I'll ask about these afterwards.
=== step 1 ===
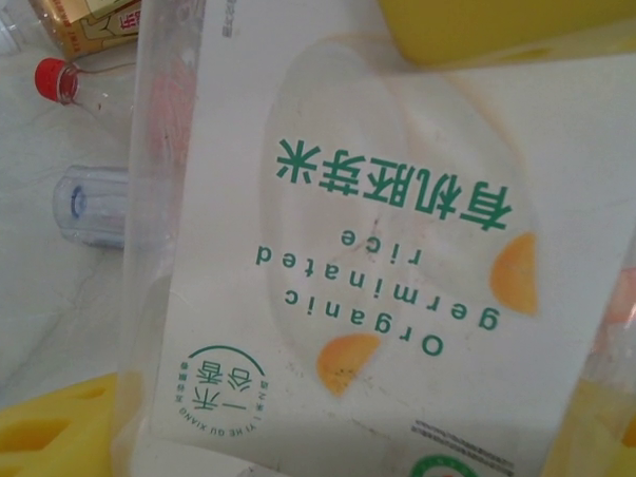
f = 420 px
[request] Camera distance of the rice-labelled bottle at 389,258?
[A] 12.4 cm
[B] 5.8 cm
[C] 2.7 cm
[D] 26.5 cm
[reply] B
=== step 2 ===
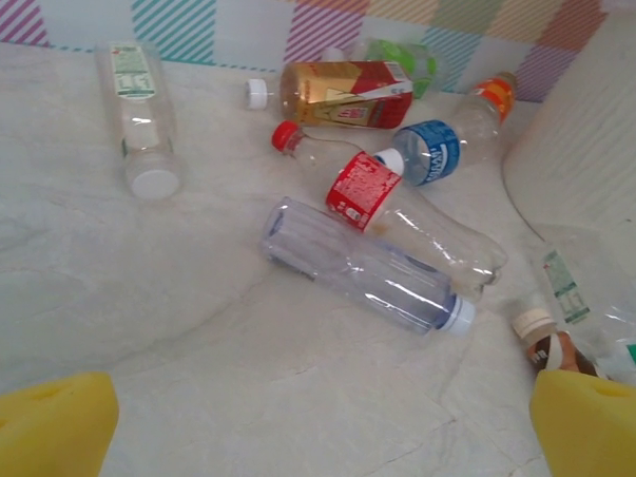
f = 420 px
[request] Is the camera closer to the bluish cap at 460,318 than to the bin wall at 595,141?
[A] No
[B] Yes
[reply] B
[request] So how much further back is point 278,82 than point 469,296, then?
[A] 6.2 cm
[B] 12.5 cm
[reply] B
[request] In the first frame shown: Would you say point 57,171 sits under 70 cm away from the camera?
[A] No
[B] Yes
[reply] B
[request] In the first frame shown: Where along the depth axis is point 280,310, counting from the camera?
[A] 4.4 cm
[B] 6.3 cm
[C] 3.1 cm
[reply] B
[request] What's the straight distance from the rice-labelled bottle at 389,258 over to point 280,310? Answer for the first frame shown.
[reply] 1.8 cm
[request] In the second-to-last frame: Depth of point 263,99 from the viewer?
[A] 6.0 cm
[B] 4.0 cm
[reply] A
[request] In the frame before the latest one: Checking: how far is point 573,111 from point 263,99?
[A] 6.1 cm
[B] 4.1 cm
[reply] B
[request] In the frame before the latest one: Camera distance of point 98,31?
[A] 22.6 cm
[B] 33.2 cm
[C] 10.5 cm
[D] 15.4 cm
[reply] B
